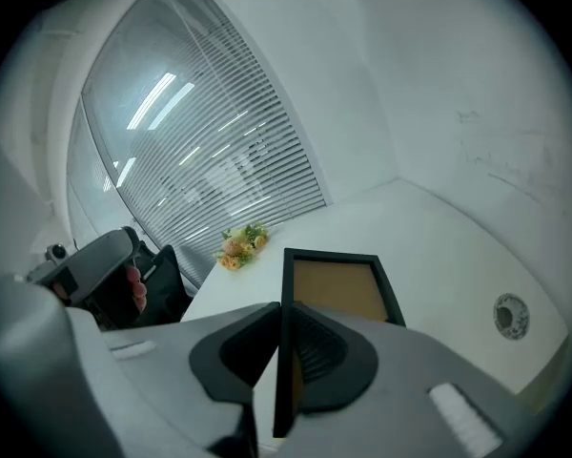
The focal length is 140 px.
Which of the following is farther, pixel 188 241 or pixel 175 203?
pixel 188 241

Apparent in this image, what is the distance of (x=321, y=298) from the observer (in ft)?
0.369

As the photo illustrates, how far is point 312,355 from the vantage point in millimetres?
75

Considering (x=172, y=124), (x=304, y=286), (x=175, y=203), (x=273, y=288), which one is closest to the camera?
(x=304, y=286)

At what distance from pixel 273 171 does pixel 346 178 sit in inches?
11.36

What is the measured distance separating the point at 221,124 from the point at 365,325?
670 millimetres

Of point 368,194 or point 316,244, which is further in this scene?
point 368,194

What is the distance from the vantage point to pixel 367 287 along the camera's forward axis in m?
0.115

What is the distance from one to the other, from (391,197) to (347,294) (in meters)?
0.438

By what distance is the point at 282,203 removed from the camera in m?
0.607

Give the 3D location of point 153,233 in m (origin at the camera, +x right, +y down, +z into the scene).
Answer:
(-0.904, 0.027, 0.784)

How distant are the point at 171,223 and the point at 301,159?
805 millimetres

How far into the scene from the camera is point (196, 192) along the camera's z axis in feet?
2.014

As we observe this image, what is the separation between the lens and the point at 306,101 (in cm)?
39.7

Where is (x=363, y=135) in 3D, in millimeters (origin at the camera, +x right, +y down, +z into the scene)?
(280, -337, 431)

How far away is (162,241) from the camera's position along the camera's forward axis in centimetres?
81.2

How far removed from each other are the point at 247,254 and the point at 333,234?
0.294 metres

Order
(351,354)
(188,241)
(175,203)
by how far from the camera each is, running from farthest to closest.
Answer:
(188,241) > (175,203) > (351,354)

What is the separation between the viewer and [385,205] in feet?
1.273

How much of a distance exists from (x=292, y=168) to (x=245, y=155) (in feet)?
0.628

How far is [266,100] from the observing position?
0.410 metres

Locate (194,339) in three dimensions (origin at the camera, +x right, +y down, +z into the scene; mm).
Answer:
(-42, 50, 49)

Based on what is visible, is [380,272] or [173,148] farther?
[173,148]
